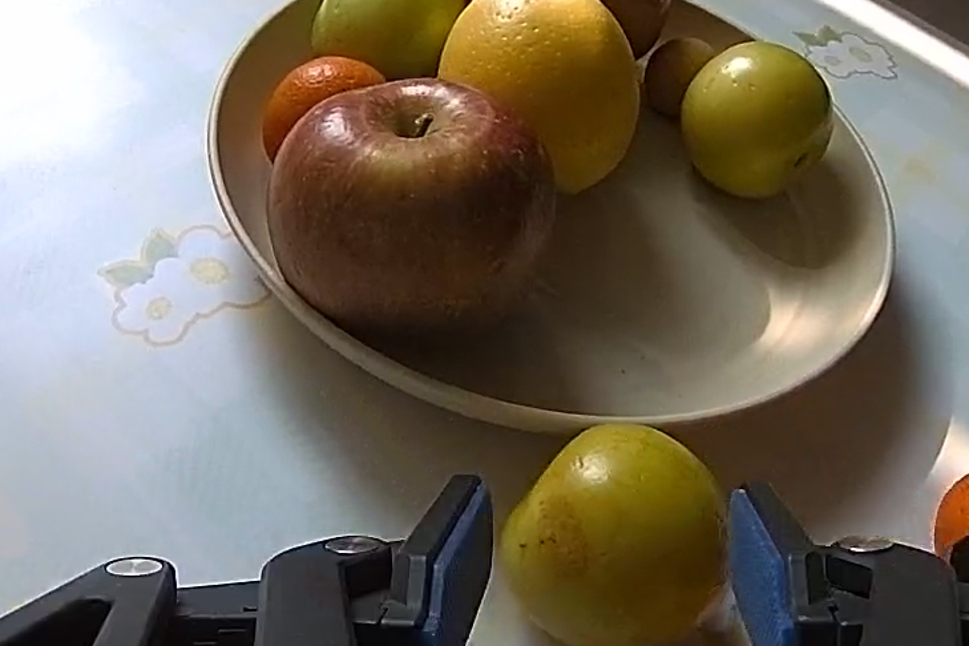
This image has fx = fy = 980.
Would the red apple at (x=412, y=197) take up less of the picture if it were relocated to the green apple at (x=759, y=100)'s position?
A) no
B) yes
B) yes
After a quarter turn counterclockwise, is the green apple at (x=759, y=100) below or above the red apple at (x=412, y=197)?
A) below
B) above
B) above
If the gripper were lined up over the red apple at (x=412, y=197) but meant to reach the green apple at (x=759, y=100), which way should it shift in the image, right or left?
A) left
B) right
B) right
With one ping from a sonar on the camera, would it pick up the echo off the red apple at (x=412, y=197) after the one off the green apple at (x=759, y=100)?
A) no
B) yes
A) no
